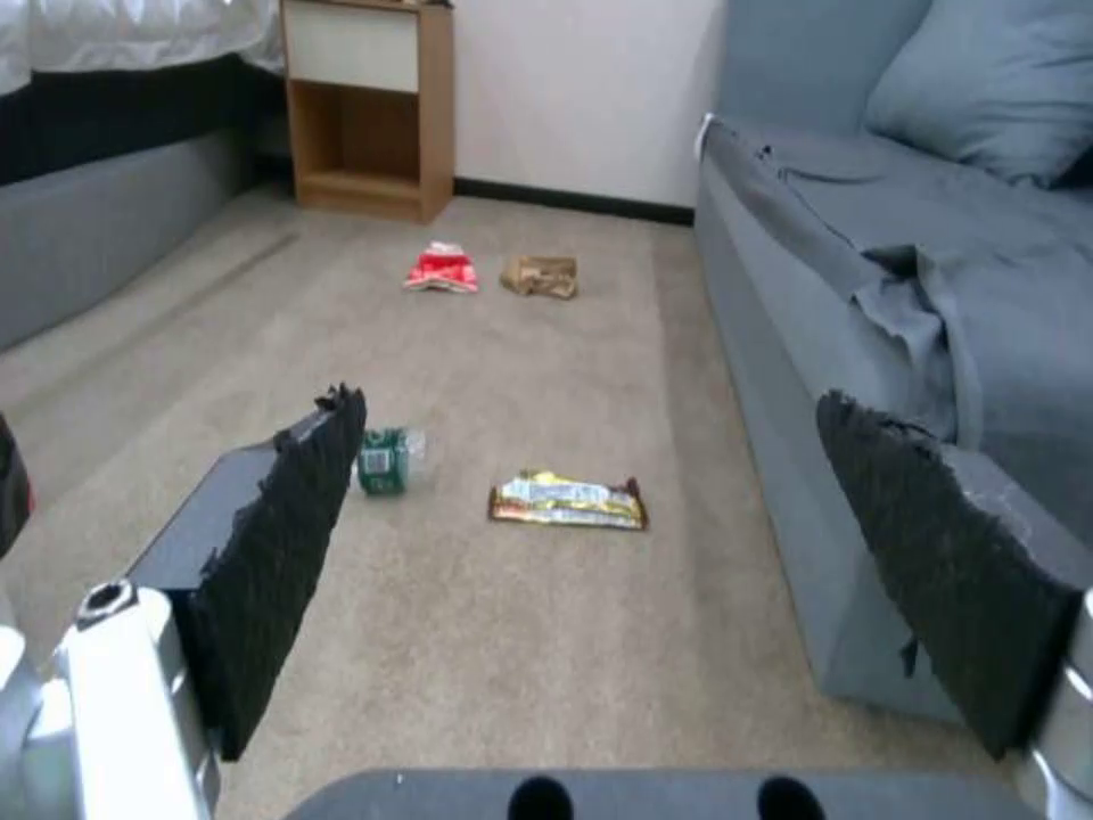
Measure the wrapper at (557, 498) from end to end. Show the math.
True size: about 21.0 cm
Edge pixels: (490, 494), (642, 504)
Size in pixels = sqrt((642 - 490)^2 + (504 - 494)^2) = 152 px
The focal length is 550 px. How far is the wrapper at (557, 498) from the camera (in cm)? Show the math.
Depth = focal length * true size / size in pixels = 550 * 21.0 / 152 = 76.0 cm
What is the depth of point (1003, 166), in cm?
98.7
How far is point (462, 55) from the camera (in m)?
1.772
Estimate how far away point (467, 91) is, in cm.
180.7
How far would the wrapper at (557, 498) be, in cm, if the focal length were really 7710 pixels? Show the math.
Depth = focal length * true size / size in pixels = 7710 * 21.0 / 152 = 1065.2 cm
